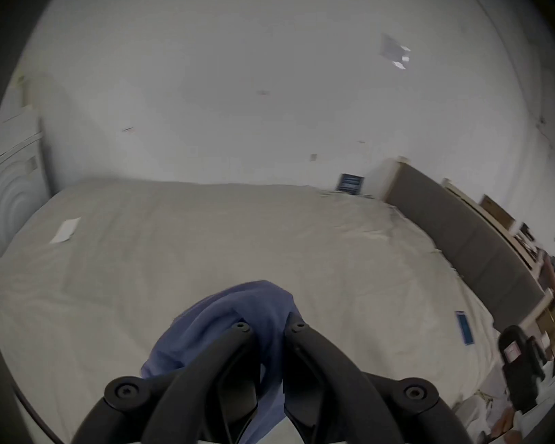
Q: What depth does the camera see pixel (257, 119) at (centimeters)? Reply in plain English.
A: Depth: 83.8 cm.
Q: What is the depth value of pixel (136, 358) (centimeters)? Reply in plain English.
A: The camera is 24.2 cm from pixel (136, 358).
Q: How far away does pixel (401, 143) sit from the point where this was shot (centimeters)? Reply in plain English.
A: About 105.7 cm from the camera.
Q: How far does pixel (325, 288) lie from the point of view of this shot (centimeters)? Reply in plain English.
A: Around 50.4 cm.
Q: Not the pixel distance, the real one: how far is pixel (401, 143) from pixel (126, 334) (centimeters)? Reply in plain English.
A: It's about 157.3 cm.
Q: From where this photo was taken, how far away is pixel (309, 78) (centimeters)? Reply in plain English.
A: Looks like 75.9 cm.
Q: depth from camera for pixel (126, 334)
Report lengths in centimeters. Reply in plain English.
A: Roughly 26.9 cm.
